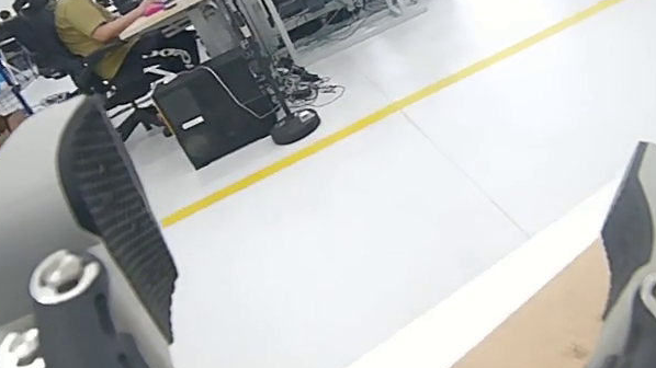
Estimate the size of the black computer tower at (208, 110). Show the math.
Actual size: about 49.0 cm
Opposite edges: (172, 129), (262, 85)
Size in the image = sqrt((262 - 172)^2 + (129 - 85)^2) = 100 px
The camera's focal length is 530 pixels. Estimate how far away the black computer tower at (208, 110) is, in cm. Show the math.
Distance = focal length * actual size / size in the image = 530 * 49.0 / 100 = 259.7 cm
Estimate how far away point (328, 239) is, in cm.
177.5
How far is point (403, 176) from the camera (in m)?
1.938
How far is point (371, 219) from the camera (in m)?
1.785
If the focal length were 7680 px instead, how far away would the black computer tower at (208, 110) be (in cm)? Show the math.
Distance = focal length * actual size / size in the image = 7680 * 49.0 / 100 = 3763.2 cm
